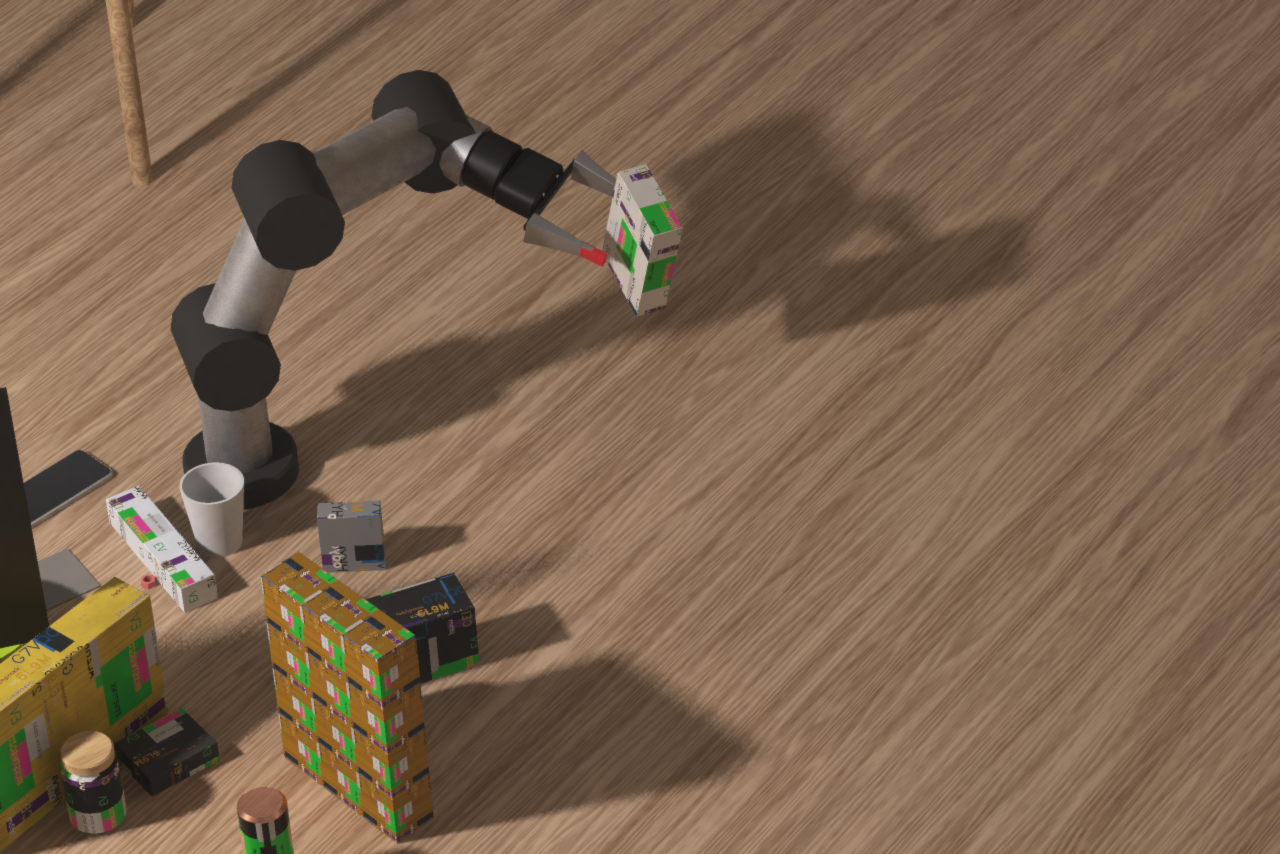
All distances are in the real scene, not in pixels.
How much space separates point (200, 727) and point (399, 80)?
0.875 m

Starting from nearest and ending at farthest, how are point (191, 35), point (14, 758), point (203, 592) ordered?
point (14, 758) → point (203, 592) → point (191, 35)

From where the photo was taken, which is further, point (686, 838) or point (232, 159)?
point (232, 159)

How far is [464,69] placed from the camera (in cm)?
534.3

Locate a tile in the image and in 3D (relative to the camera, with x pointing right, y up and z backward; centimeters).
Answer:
(64, 579), at (-67.4, -17.9, -455.1)

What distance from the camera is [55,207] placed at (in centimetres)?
512.8

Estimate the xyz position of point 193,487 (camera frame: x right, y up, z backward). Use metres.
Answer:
(-0.525, -0.071, -4.567)

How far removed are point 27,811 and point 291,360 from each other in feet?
2.757

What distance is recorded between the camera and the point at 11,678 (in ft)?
13.639

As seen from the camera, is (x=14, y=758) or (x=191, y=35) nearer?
(x=14, y=758)

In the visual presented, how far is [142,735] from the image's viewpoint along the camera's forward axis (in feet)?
14.125

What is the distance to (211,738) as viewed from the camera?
429.8 cm

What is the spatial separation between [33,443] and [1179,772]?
1.469m

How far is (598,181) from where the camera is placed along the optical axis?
15.404 ft

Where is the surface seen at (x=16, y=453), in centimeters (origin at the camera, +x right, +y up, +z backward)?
(-65.8, -2.8, -409.9)

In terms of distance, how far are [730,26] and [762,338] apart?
0.703 m

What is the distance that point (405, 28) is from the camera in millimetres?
5427

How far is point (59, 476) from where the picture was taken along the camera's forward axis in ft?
15.380

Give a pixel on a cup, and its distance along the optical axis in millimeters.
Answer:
(215, 507), 4513 millimeters
